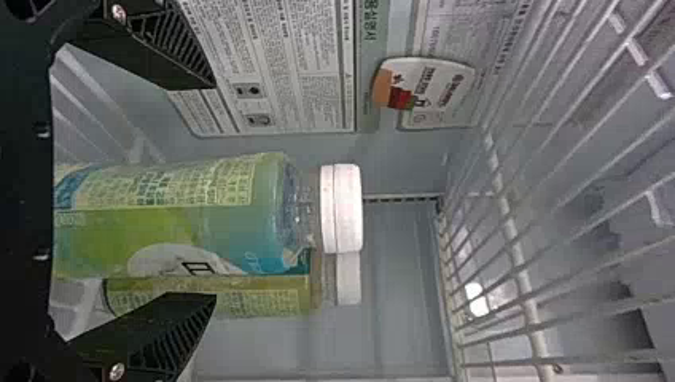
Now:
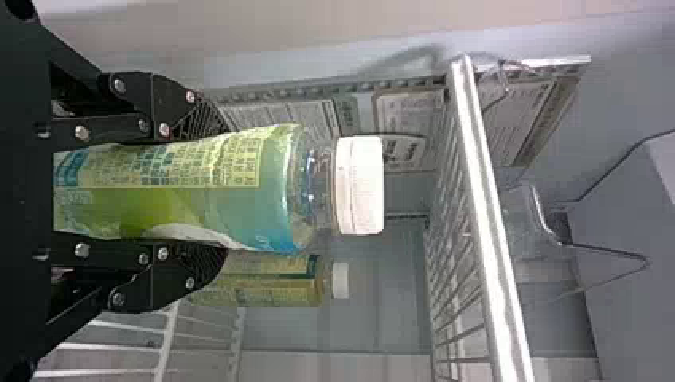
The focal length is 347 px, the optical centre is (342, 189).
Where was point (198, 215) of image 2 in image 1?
moved
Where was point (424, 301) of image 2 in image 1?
[436, 302]
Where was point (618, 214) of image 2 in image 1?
out of view
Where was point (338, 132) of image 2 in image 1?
[351, 51]
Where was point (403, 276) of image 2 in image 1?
[409, 273]
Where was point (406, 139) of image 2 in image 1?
[450, 65]
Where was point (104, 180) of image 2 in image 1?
moved
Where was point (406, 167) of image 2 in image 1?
[434, 121]
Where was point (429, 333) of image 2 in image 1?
[445, 345]
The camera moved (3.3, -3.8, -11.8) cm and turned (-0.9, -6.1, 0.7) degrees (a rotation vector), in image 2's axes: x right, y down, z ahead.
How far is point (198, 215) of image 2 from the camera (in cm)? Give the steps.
Same point in image 1: it moved, so can't triangulate
Depth ≈ 13.4 cm
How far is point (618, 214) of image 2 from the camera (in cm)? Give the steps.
Same point in image 1: out of view, so can't triangulate
Depth ≈ 37.7 cm
